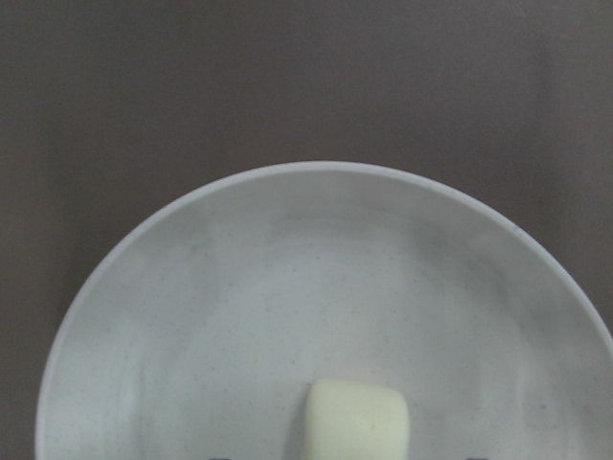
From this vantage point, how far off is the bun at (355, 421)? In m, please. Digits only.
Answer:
0.160
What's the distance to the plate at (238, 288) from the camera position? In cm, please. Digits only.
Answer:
17.0
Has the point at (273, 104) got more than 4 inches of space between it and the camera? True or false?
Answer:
true
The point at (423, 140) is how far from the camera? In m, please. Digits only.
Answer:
0.166
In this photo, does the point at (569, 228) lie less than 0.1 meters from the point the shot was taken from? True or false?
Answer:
false
